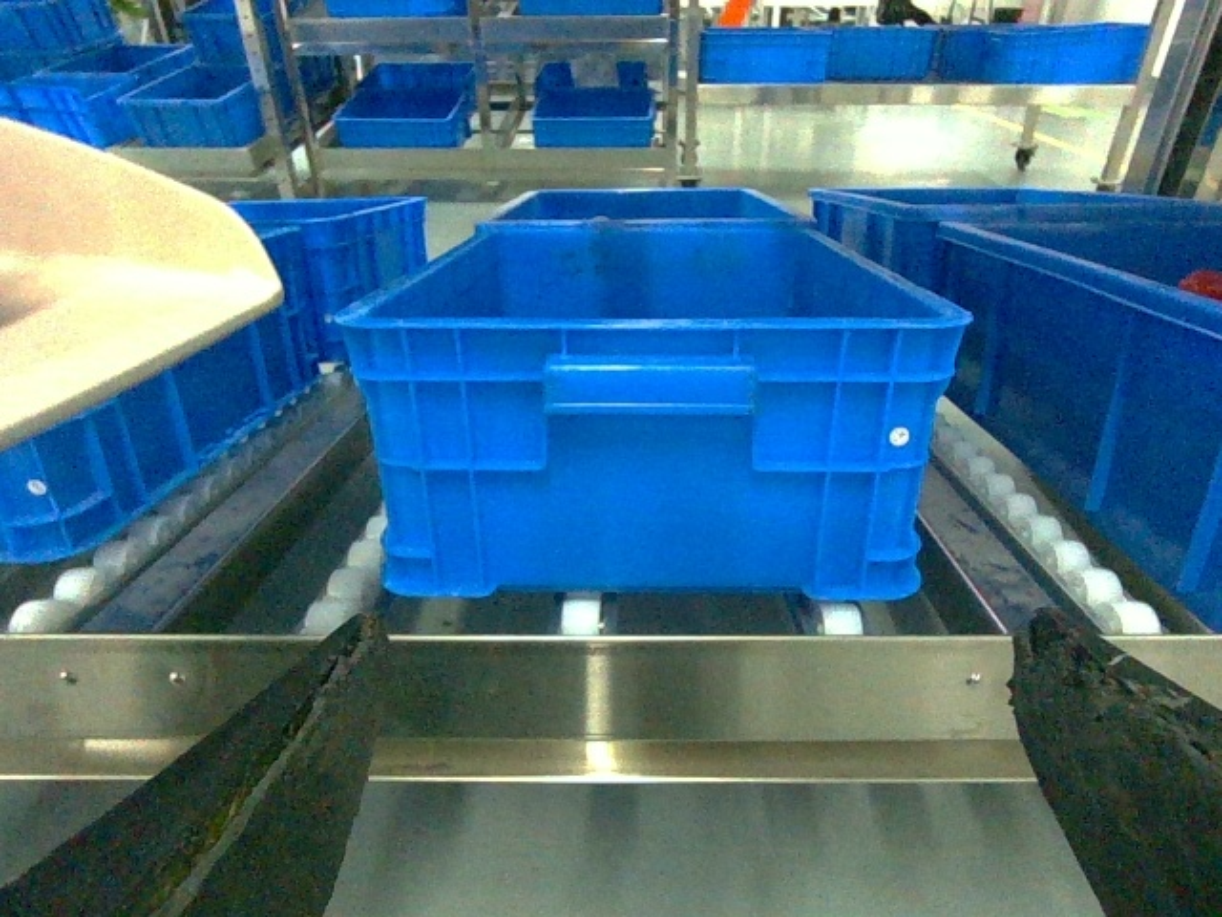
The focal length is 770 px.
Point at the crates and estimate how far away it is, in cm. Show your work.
Location: (650, 411)
Endpoints: (361, 393), (937, 399)
Span in the image = √((937 − 361)² + (399 − 393)²) = 576 px
True span ≈ 29.7 cm
Depth = focal length × true span / span in the image = 770 × 29.7 / 576 = 39.7 cm
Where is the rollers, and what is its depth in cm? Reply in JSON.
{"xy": [583, 612], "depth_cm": 43.7}
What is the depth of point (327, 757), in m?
0.082
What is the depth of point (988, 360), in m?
0.685
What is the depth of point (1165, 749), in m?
0.074
